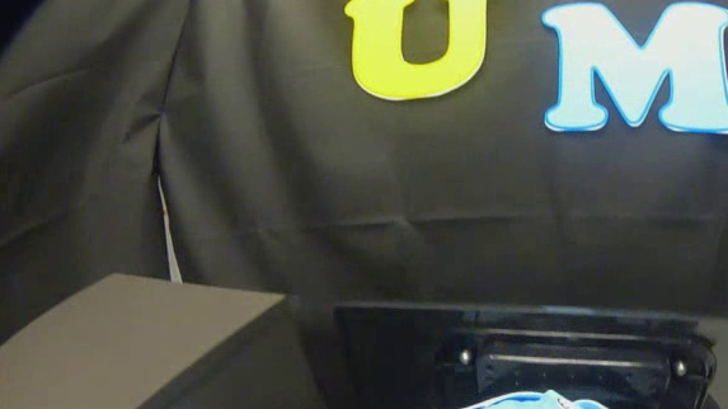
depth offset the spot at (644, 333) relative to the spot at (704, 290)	-35 cm
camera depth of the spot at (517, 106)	70 cm
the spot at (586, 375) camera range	20 cm
